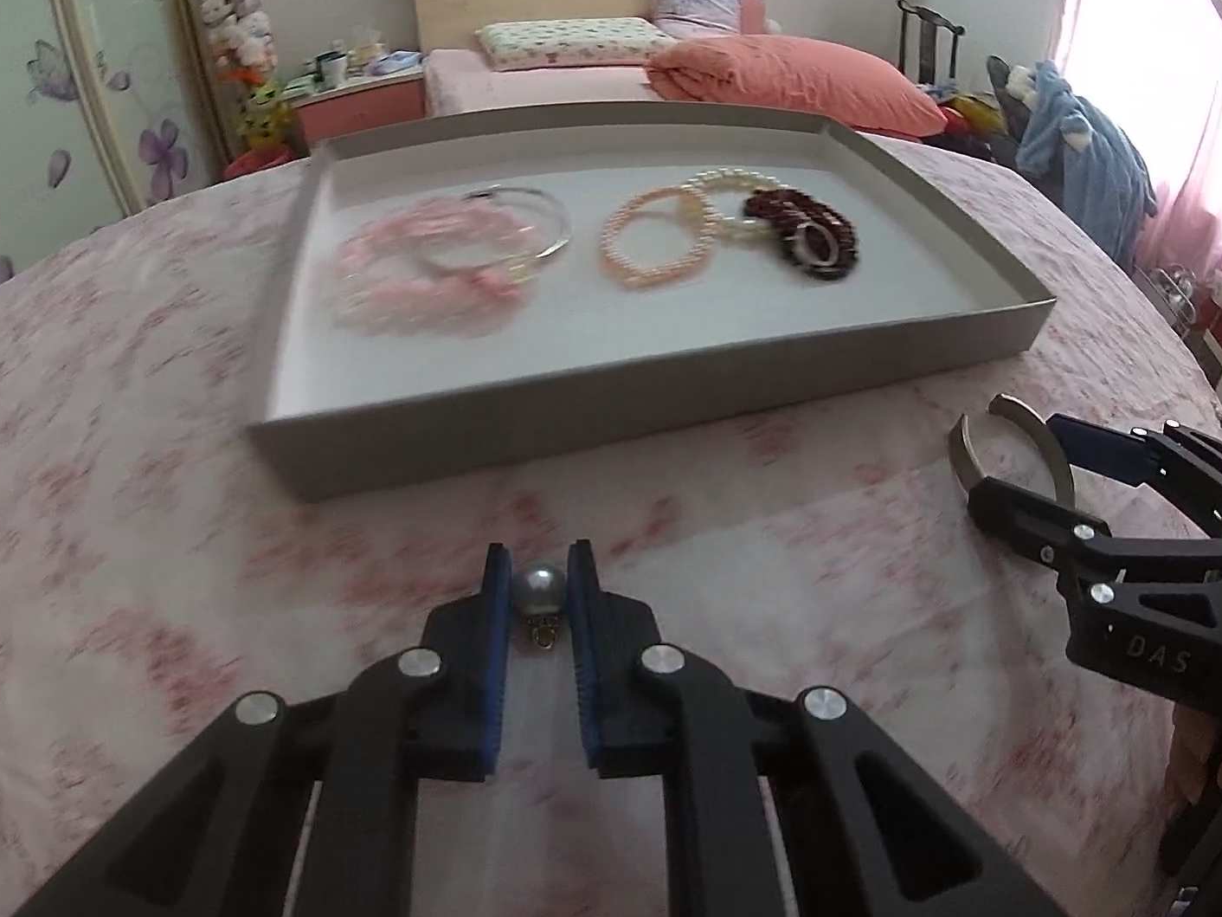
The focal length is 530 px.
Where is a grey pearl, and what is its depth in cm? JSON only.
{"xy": [538, 586], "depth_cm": 12.0}
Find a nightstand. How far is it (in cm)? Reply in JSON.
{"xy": [365, 102], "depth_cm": 151.0}
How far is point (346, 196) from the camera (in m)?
0.25
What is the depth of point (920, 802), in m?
0.04
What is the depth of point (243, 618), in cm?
12.0
